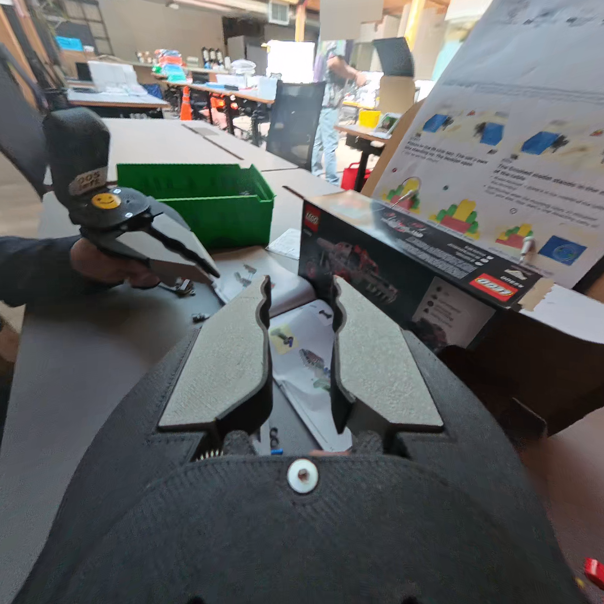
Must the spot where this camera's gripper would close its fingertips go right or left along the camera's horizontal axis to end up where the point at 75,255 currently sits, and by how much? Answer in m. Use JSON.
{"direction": "left", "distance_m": 0.271}

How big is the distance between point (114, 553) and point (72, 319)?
401 mm

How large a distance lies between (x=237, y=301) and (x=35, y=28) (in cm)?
634.3

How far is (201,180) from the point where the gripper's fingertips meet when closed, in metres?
0.544

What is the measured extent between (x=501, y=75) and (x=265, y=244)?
0.419 metres

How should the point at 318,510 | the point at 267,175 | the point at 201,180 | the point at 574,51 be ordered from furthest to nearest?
the point at 267,175 > the point at 201,180 > the point at 574,51 > the point at 318,510

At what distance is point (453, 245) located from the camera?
271 millimetres

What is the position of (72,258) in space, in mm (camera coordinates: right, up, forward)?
(-279, 53, 308)

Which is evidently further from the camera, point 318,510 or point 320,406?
point 320,406

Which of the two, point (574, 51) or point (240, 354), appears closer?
point (240, 354)

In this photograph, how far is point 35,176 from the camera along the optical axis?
0.924 m

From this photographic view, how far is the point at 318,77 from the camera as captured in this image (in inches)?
105.06

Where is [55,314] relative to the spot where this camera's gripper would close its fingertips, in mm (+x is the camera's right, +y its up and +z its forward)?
(-328, -31, 186)

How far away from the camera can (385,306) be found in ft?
0.957

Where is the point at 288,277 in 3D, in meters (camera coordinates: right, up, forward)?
(-0.022, 0.040, 0.418)

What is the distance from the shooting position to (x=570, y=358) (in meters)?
0.230

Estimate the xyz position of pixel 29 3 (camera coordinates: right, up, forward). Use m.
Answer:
(-3.821, 4.183, 3.548)

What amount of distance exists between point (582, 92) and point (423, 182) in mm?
167

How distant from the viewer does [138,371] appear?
0.286 metres

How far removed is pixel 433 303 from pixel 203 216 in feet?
1.241

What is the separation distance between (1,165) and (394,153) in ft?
14.983

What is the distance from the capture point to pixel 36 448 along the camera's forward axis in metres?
0.222

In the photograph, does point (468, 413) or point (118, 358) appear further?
point (118, 358)

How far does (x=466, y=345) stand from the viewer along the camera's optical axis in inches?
9.05

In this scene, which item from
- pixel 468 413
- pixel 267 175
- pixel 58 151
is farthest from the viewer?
pixel 267 175

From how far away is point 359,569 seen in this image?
3.9cm

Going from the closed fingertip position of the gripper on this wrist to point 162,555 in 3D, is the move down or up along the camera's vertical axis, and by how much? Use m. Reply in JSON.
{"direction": "down", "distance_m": 0.054}
